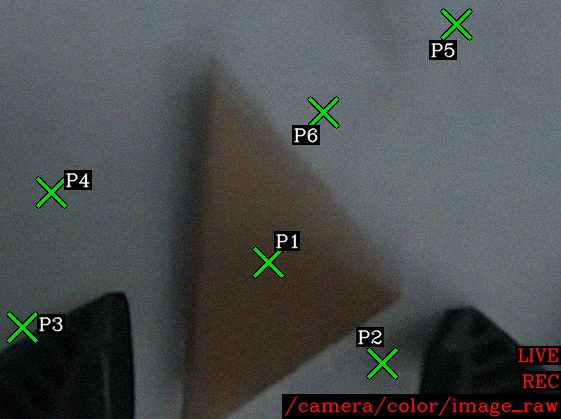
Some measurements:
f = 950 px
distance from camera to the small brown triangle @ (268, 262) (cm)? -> 12.0cm
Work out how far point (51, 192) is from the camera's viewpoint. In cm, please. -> 11.8cm
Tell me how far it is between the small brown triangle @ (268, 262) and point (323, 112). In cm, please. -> 2.0cm
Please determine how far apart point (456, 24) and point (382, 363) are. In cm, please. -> 4.7cm
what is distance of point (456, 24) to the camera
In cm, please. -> 11.3cm
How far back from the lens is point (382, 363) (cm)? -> 13.2cm
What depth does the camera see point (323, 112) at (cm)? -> 11.6cm
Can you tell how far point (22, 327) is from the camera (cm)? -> 12.5cm
